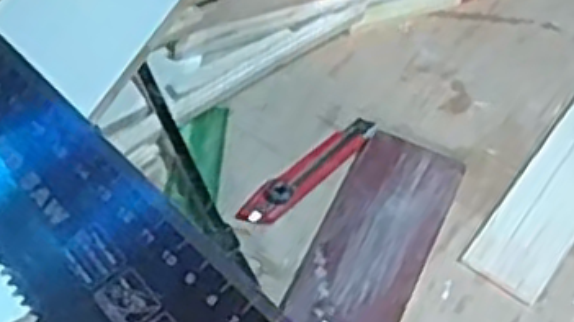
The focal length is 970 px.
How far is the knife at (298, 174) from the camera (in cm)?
87.2
